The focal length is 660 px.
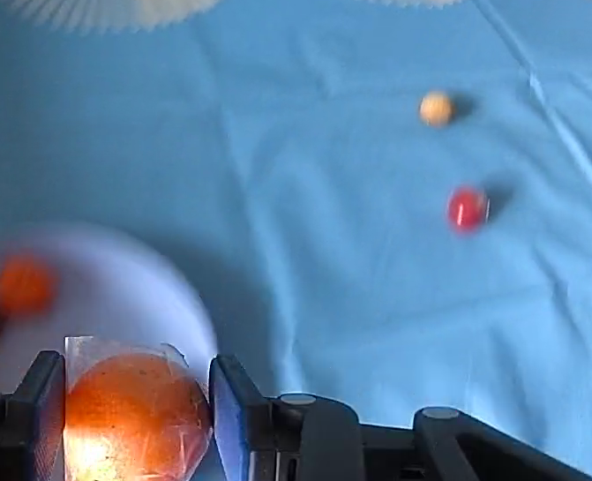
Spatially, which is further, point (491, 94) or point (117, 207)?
point (491, 94)

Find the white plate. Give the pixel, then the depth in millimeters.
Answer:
(151,268), 402 millimeters

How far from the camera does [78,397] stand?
0.440 ft

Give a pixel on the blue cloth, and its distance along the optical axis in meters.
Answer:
(249, 168), 0.495 meters

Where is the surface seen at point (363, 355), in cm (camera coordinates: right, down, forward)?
(4.5, 7.3, 41.9)

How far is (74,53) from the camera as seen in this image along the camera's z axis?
53.4 centimetres

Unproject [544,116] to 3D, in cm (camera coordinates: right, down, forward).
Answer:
(23.9, -11.1, 58.3)

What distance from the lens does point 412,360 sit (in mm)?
423

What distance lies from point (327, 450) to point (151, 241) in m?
0.369

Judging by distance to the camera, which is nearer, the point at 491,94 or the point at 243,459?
the point at 243,459

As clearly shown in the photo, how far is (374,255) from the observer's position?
467mm

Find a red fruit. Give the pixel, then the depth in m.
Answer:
(466, 208), 0.479 m

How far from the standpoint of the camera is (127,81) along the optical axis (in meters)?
0.525

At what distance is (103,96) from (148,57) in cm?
6.1

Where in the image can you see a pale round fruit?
(435, 108)

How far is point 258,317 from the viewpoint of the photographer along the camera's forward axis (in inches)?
16.61

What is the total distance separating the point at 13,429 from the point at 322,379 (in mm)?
319

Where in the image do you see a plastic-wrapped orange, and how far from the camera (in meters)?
[134,440], 0.134 meters

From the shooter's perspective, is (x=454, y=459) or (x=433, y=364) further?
(x=433, y=364)

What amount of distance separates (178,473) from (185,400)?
1.8 centimetres

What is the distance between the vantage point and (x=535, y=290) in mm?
470

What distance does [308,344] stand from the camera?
417 mm
